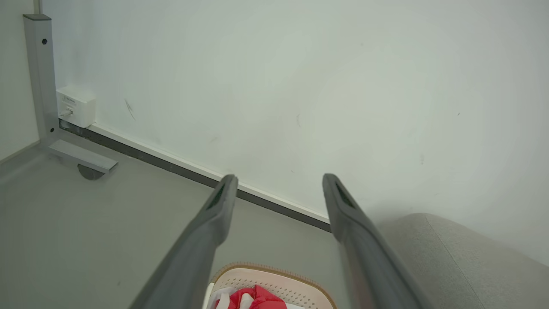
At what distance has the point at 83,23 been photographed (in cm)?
49.7

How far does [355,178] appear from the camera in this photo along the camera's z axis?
71.8 centimetres

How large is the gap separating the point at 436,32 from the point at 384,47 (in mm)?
122

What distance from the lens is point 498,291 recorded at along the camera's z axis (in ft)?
1.39

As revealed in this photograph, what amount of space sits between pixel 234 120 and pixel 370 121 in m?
0.40

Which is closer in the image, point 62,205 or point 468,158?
point 62,205

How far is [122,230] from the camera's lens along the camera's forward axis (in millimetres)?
516

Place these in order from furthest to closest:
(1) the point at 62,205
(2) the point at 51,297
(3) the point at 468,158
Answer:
(3) the point at 468,158
(1) the point at 62,205
(2) the point at 51,297

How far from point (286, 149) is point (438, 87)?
450mm

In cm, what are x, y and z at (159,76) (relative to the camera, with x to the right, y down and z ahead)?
(-31.2, -24.0, 56.2)

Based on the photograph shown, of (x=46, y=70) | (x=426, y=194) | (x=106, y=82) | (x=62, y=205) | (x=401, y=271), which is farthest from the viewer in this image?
(x=426, y=194)

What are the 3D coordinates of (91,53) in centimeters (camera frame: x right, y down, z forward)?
(-49.1, -29.5, 53.5)

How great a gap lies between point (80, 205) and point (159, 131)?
0.28m

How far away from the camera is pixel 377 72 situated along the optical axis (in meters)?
0.53

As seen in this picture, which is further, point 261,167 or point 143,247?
point 261,167

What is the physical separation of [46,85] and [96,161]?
202 mm

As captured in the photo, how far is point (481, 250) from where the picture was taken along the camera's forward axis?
52.1cm

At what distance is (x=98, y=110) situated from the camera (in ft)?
2.04

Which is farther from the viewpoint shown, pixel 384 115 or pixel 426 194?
pixel 426 194

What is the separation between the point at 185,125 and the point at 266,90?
27.0 cm

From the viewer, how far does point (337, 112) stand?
597mm

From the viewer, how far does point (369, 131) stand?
2.043 ft

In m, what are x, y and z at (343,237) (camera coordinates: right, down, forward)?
(0.026, 0.028, 0.079)
